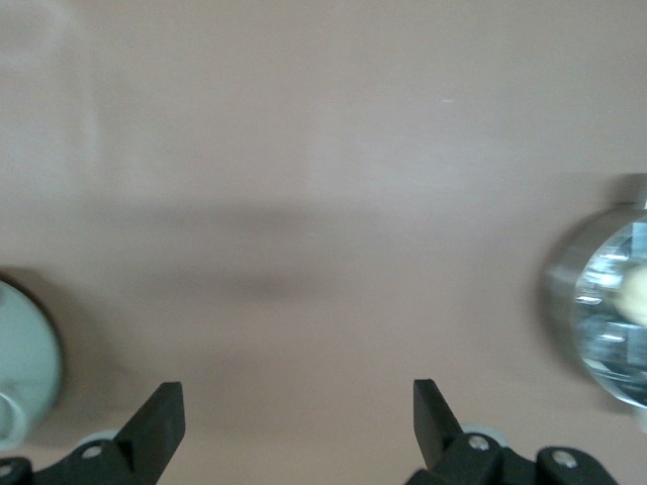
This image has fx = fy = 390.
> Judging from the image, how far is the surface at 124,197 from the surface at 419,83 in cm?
41.1
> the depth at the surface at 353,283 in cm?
51.8
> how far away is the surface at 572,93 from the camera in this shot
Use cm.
46.9
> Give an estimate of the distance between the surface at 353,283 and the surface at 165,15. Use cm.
41.6
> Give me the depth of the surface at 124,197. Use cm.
52.4
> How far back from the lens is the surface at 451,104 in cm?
48.0
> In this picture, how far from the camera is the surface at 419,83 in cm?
47.9
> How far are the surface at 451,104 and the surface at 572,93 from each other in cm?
14.5
